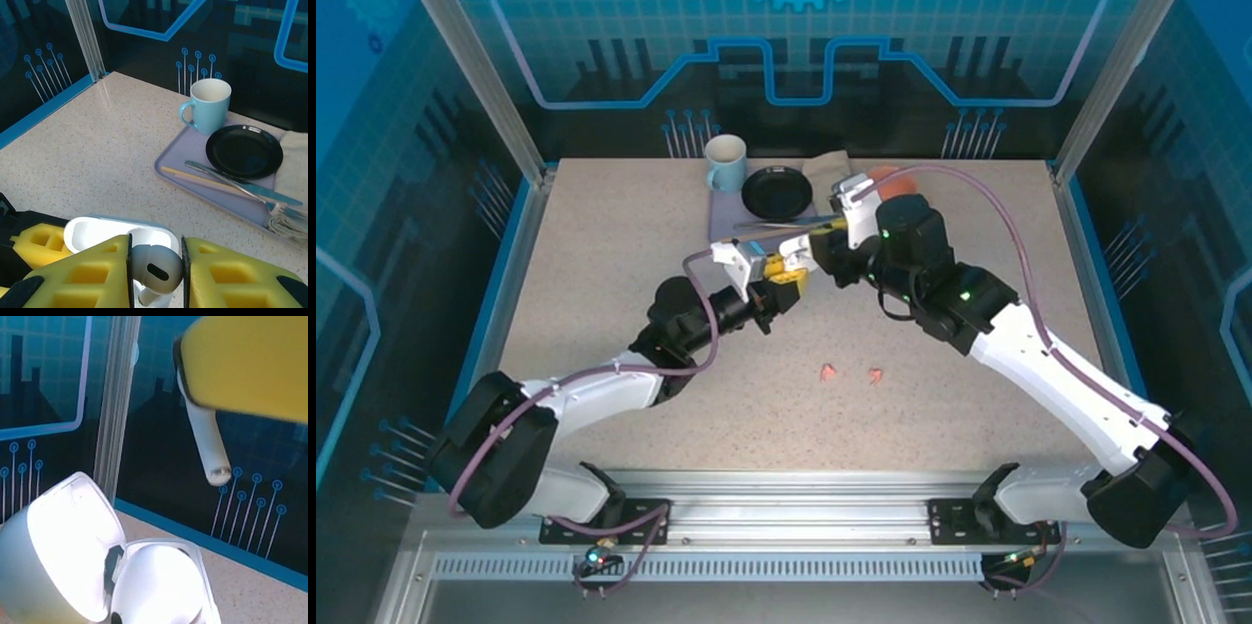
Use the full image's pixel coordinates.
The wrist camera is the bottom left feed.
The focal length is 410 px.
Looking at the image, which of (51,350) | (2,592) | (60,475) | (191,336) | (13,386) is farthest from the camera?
(60,475)

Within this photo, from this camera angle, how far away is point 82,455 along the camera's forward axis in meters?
0.817

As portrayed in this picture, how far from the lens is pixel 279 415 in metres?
0.080

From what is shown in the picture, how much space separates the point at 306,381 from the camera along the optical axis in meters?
0.075

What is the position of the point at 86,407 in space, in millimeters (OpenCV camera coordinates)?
(-127, -115, 791)

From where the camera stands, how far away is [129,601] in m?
0.064

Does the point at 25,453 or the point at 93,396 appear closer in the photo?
the point at 25,453

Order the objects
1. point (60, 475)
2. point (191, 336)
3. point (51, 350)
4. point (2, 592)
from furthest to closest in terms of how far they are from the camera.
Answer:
point (60, 475) → point (51, 350) → point (191, 336) → point (2, 592)

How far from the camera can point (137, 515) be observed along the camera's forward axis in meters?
0.830

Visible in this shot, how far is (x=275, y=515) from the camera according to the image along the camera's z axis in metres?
0.705

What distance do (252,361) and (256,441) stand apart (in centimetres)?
64.5

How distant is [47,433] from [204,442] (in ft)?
2.186

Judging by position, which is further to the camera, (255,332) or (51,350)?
(51,350)

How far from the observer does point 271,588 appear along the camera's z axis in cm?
61.7

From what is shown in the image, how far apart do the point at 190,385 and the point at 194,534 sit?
707 millimetres

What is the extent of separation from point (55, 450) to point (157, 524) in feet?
0.775

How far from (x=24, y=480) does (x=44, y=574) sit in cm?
68.4

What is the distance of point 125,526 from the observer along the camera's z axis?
2.423 feet

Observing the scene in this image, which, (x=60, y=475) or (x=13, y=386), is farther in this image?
(x=60, y=475)

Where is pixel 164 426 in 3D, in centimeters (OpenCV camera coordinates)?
(2.1, -8.0, 79.3)

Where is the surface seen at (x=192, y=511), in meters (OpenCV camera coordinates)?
(0.074, 0.081, 0.793)

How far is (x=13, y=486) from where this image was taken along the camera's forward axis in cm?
69.1

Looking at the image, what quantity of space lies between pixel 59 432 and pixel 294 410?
699 millimetres
